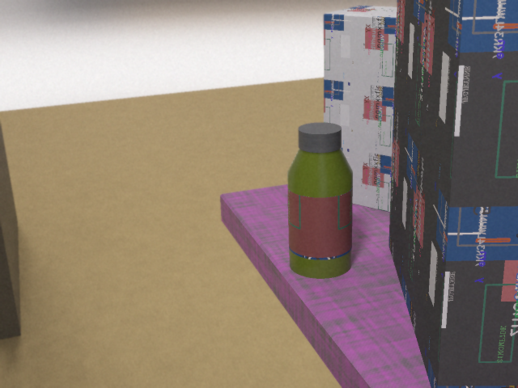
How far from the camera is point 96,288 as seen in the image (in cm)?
224.0

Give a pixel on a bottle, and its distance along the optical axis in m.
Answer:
(320,204), 0.488 m

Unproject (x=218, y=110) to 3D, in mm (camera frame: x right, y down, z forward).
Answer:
(-240, -502, 4277)

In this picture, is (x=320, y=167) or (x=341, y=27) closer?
(x=320, y=167)

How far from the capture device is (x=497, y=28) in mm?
302

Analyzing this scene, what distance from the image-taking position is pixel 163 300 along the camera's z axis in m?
2.158

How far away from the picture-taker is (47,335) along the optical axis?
78.51 inches

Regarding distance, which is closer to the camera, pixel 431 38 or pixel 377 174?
pixel 431 38

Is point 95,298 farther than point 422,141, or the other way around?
point 95,298

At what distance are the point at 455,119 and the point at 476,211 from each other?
0.046 meters

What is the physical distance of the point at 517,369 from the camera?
36.3 cm

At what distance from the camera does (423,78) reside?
393 mm

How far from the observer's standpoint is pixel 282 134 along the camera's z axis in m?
3.755

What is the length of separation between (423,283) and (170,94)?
4428 millimetres

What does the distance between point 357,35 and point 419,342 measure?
27.1 cm

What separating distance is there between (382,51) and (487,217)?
0.271 metres

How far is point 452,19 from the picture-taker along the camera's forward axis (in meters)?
0.319

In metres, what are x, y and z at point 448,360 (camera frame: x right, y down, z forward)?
(0.096, 0.085, 0.363)
